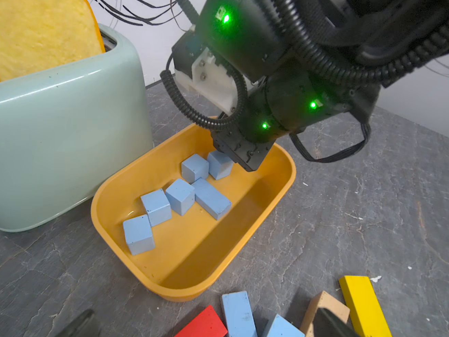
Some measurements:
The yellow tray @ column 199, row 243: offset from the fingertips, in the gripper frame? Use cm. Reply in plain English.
In the gripper's own frame, the offset from the fingertips to the yellow tray @ column 199, row 243 is 0.8 cm left, 11.1 cm down and 16.9 cm forward.
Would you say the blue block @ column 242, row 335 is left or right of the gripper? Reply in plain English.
Compared with the jaws, the blue block @ column 242, row 335 is off to the right.
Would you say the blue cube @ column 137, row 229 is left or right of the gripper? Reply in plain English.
Compared with the jaws, the blue cube @ column 137, row 229 is off to the left.
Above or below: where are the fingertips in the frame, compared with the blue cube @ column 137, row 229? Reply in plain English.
In the frame, the fingertips are below the blue cube @ column 137, row 229.
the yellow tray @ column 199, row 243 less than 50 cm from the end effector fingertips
yes
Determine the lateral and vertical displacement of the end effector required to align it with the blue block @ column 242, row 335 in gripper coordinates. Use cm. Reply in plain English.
Aligning the claw with the blue block @ column 242, row 335 in the gripper's own frame takes 3.7 cm right and 14.1 cm down.
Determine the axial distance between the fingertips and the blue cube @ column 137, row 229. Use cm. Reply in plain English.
Moving straight along its axis, the tool tip reaches the level of the blue cube @ column 137, row 229 after 15.5 cm.
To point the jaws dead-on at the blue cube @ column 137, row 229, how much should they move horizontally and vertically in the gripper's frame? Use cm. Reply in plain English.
In the end effector's frame, pointing the fingers straight at the blue cube @ column 137, row 229 calls for a shift of 8.0 cm left and 7.9 cm down.
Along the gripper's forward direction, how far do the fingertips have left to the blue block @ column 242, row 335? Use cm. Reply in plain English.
Along the gripper's pointing direction, the blue block @ column 242, row 335 lies ahead of the fingertips by 7.7 cm.
